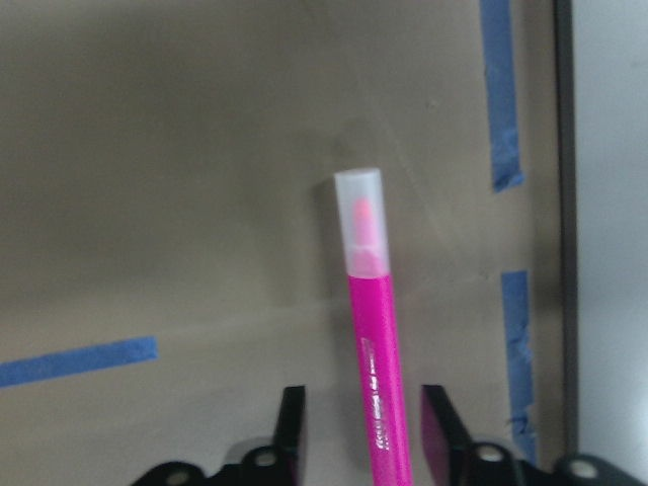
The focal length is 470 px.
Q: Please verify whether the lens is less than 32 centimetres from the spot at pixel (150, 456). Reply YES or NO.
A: YES
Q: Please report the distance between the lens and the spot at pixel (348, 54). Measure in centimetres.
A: 15.5 centimetres
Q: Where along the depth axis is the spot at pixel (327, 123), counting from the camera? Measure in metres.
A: 0.161 metres
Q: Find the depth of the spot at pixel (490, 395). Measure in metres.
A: 0.193 metres
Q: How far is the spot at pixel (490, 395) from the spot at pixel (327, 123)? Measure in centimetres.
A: 12.7 centimetres
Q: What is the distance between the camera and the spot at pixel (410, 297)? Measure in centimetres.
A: 17.9 centimetres
